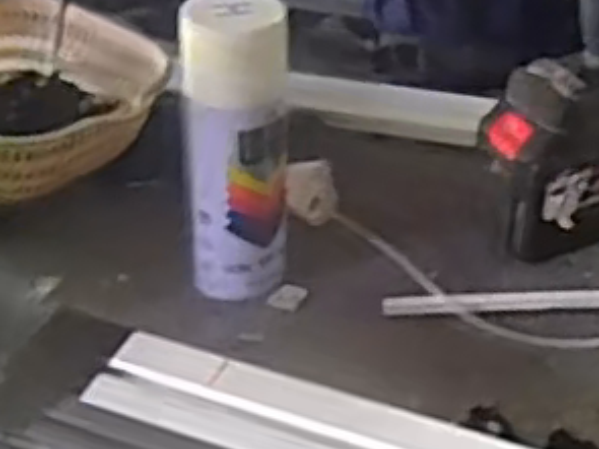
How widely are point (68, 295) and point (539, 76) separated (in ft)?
1.163

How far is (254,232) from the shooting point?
769mm

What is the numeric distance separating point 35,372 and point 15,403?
0.065ft

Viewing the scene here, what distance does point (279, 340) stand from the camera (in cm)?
76.8

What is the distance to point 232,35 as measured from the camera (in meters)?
0.702

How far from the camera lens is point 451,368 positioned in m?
0.744

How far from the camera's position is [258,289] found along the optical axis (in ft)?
2.635

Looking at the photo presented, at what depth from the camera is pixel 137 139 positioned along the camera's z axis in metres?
0.901

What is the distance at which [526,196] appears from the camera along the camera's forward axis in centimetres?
80.4

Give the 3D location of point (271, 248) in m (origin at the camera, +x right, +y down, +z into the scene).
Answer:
(-0.019, 0.016, 0.799)

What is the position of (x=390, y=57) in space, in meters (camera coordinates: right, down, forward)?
(0.086, -0.156, 1.082)

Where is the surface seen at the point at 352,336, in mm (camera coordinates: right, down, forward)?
(35, 73, 773)

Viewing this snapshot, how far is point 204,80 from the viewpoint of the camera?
28.30 inches

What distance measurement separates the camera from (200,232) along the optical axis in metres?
0.777
